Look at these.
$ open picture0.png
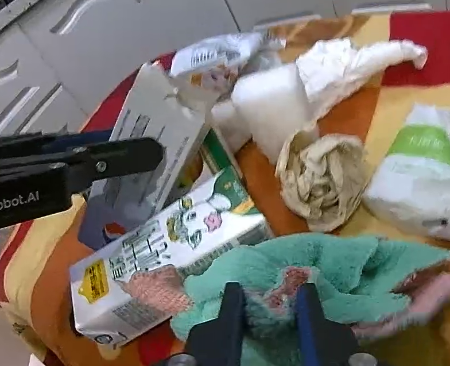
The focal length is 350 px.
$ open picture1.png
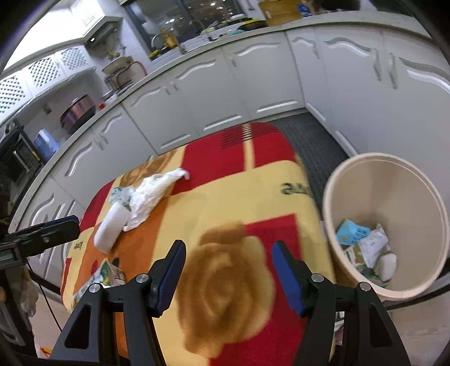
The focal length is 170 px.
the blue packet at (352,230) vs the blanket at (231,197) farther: the blue packet
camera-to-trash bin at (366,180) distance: 10.8 inches
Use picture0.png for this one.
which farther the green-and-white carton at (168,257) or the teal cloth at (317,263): the green-and-white carton
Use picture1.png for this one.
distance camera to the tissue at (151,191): 9.6 inches
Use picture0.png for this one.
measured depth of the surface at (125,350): 7.6 inches
